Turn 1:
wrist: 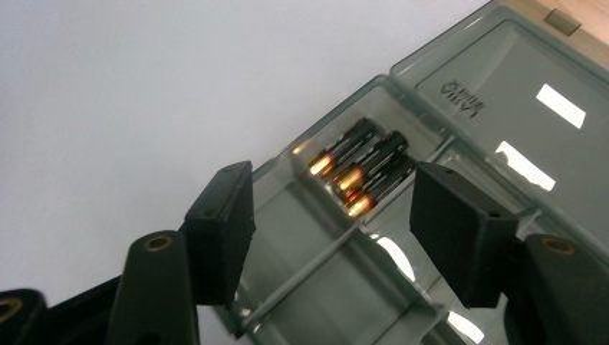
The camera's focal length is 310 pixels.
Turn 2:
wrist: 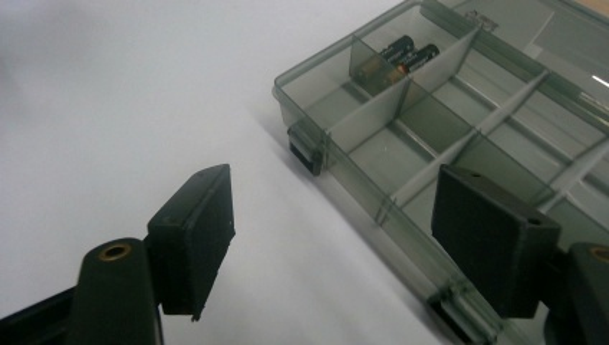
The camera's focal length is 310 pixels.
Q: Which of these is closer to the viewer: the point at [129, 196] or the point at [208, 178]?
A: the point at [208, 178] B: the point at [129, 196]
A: A
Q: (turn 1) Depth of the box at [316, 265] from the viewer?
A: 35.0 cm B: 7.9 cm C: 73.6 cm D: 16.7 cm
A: D
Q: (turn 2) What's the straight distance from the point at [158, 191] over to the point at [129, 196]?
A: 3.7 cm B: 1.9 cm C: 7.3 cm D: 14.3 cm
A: B
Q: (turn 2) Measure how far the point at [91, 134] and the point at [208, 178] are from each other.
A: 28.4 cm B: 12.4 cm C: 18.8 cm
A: C
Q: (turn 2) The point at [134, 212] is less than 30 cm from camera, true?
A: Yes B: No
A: A
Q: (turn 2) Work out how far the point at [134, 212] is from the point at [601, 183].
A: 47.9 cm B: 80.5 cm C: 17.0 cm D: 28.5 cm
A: D
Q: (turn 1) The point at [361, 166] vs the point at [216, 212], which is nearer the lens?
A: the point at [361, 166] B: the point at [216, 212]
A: B
